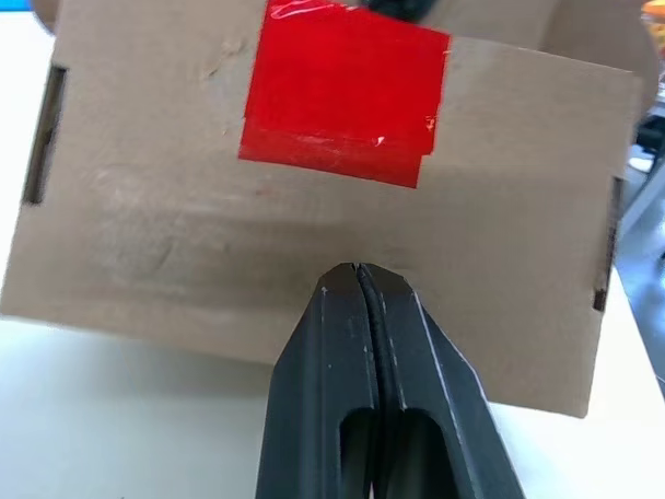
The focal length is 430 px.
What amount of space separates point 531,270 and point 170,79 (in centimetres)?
9.9

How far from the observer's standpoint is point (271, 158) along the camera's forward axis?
10.3 cm

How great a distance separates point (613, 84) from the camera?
110 millimetres

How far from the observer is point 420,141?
105 mm

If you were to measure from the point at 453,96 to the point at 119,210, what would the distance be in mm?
84

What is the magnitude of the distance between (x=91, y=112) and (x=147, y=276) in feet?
0.14

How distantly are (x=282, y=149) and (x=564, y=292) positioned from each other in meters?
0.08

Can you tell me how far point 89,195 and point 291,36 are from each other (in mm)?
61

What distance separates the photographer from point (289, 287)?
10.3 centimetres

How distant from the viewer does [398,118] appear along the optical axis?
0.343 feet

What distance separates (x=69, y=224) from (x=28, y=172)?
16mm

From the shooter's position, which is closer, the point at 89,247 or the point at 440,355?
the point at 440,355

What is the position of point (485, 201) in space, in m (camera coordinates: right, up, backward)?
(0.037, 0.012, -0.106)

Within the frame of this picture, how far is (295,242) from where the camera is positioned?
4.07 inches

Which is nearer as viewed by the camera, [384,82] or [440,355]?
[440,355]

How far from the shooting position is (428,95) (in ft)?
0.34

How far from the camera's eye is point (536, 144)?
107 mm

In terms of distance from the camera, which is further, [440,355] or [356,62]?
[356,62]

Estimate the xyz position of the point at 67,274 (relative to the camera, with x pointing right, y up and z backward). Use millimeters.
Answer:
(-61, -6, -98)

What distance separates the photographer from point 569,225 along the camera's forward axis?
0.351 feet

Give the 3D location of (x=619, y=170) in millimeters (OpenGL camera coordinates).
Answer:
(72, 20, -109)
